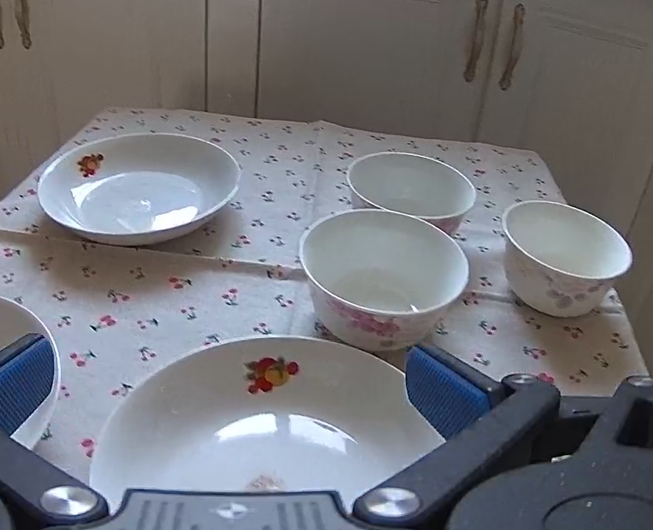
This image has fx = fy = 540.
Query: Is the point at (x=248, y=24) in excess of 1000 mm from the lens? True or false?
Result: false
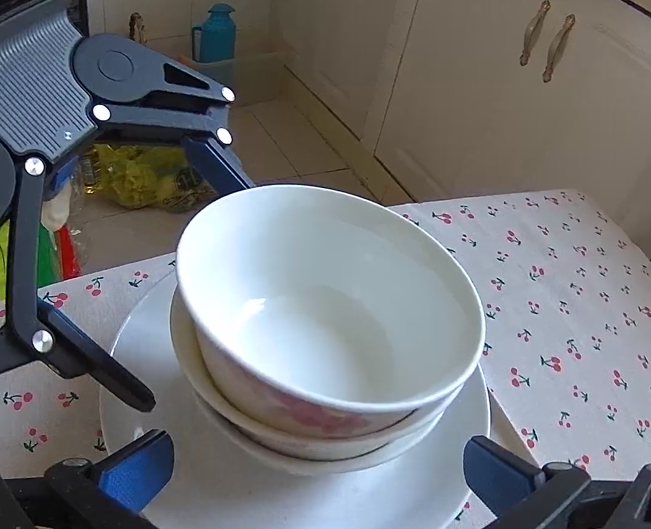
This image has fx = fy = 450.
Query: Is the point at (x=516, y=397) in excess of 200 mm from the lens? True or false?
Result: true
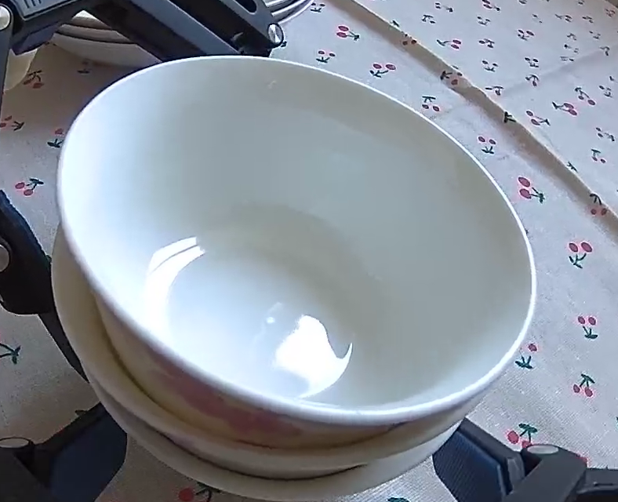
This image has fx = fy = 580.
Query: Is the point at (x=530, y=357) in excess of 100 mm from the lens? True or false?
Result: true
